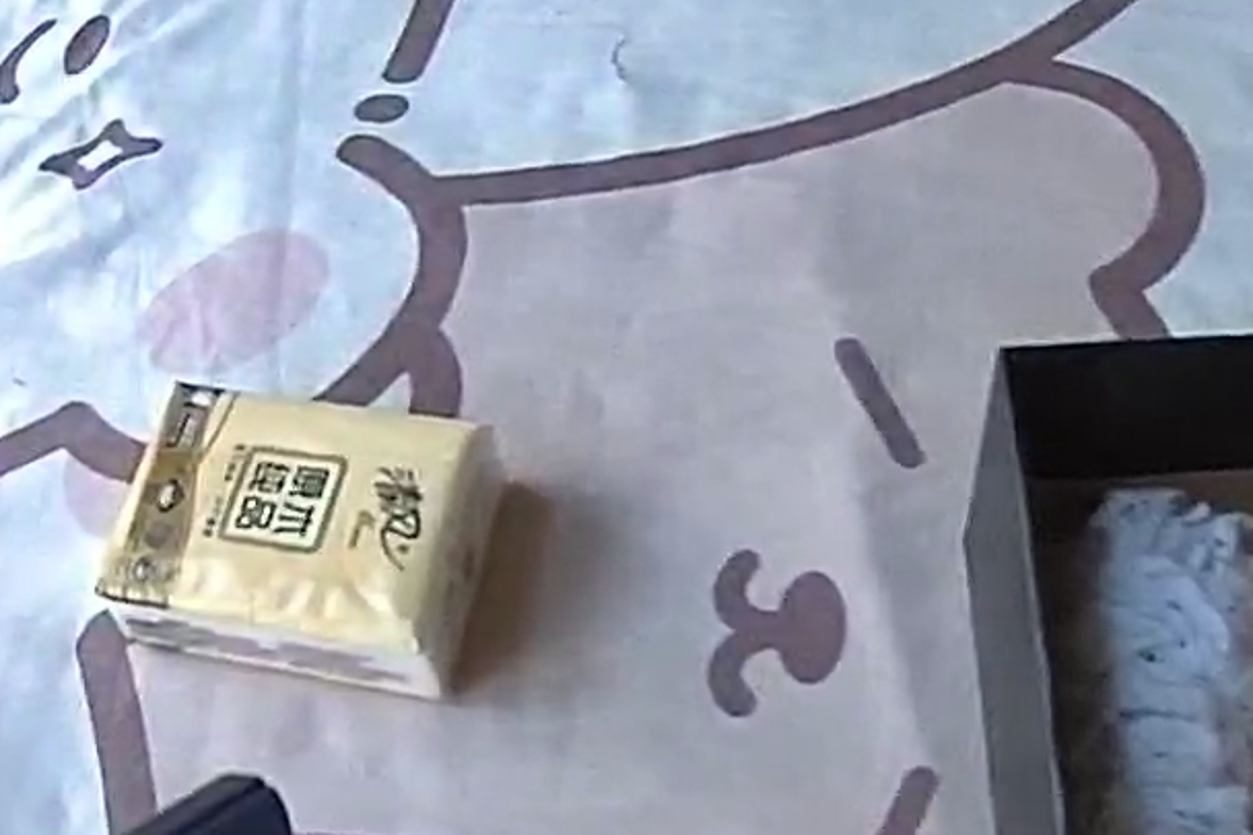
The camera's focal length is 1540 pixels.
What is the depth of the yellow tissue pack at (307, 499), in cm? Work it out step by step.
True span ≈ 5.7 cm
Endpoints: (275, 669), (326, 401)
Span in pixels = √((326 − 275)² + (669 − 401)²) = 273 px
Distance = focal length × true span / span in pixels = 1540 × 5.7 / 273 = 32.2 cm
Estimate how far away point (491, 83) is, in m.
0.404
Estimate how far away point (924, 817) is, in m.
0.288
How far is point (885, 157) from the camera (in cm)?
38.5
